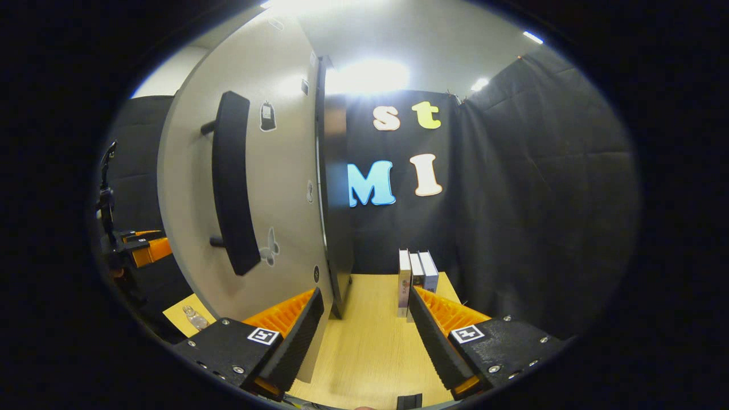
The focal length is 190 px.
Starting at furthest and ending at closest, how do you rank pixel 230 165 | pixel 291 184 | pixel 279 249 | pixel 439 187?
1. pixel 439 187
2. pixel 291 184
3. pixel 279 249
4. pixel 230 165

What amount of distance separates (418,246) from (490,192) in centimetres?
50.8

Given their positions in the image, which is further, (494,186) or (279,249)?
(494,186)

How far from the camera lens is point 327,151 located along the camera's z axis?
40.9cm

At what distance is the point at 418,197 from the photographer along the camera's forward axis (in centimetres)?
97.1

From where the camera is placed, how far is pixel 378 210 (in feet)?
3.240

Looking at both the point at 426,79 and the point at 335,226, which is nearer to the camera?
the point at 335,226

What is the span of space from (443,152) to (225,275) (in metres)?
1.165

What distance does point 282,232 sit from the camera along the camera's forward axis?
22.6 cm

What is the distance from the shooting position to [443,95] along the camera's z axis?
3.511 ft

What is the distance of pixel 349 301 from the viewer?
1.945ft

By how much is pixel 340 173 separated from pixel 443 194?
648 mm

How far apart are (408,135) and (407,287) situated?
1017 millimetres

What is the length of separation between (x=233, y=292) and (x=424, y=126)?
1.293 metres

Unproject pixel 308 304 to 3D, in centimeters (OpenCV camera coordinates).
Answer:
(-4.2, 8.0, 11.2)

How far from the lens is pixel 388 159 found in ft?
3.441

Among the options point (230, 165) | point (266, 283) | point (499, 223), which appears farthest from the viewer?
point (499, 223)

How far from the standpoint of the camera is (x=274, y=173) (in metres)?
0.208

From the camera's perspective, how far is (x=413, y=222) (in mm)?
951

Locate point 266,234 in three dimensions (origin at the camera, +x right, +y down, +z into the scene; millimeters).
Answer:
(-114, 34, 185)

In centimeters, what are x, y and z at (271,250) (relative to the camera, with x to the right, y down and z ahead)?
(-11.3, 5.7, 19.2)

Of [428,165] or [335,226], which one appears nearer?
[335,226]

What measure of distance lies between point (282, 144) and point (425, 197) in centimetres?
86.7
